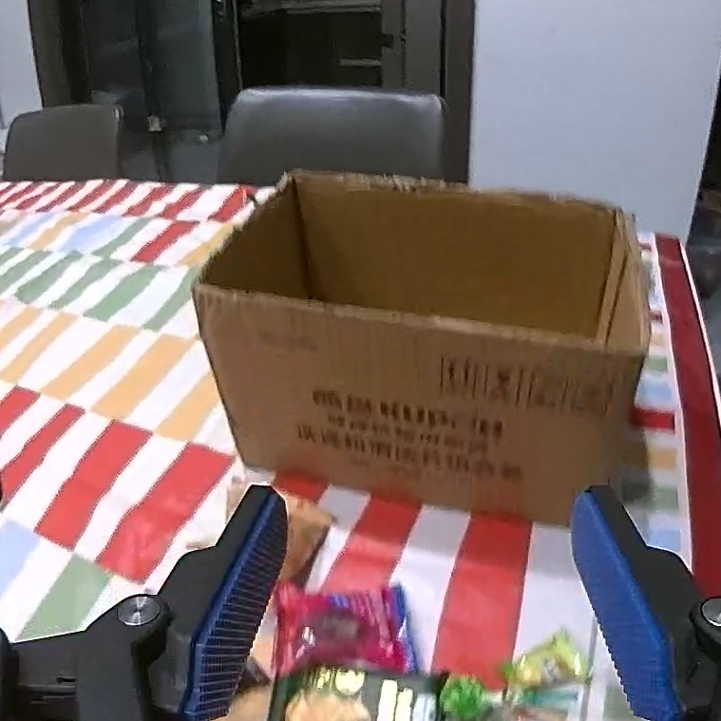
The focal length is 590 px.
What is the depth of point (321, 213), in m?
0.406
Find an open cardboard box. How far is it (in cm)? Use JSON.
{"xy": [431, 348], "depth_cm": 26.9}
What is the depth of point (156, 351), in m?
0.480
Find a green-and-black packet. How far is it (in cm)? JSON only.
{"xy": [360, 711], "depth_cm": 24.1}
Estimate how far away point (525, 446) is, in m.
0.299
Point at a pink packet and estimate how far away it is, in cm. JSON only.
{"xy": [341, 625], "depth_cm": 26.8}
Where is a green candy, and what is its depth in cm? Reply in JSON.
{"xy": [466, 696], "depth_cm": 23.8}
